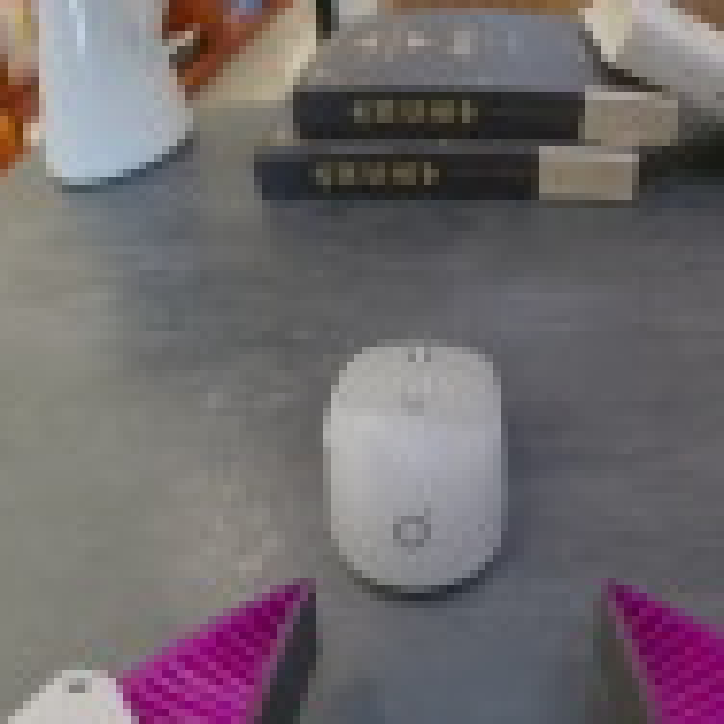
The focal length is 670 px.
Question: How far back from the lens is the surface at [73, 227] (cm)?
Answer: 43 cm

Question: What is the distance between the camera and the surface at [458, 566] (cm)?
Answer: 21 cm

Question: Which one is closer up, the surface at [512, 165] or the surface at [188, 388]?
Answer: the surface at [188, 388]

Question: If you stretched a string from the surface at [73, 227] straight to the surface at [188, 388], how long would it be (cm)?
Answer: 21 cm

